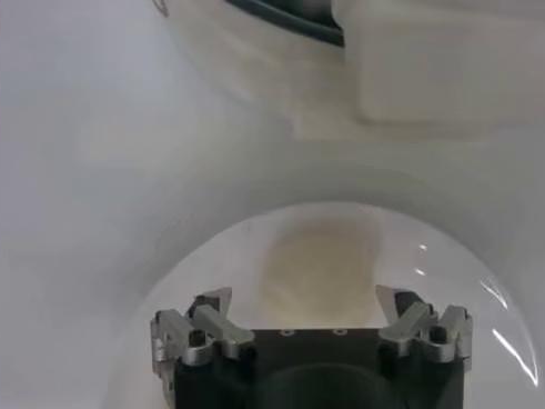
How far off is the point at (x=254, y=223) from whoever took this picture? Answer in a sentence.
It's roughly 25.0 centimeters from the lens.
Estimate how far the point at (x=455, y=265) lies from the bun @ (x=319, y=267) in the physical scene. Tell me briefly.
approx 9.6 centimeters
Range to the point at (x=34, y=359)? Tell me briefly.
26.4 centimeters from the camera.
Under 20 centimeters from the camera, the bun @ (x=319, y=267)? Reply YES or NO.
NO
How far is the point at (x=144, y=157) from me, looking through this camera? Tell me briefly.
About 26.9 centimeters from the camera.
Let me know whether the point at (x=356, y=383) is farther from the camera than 25 centimeters. Reply YES or NO.
NO
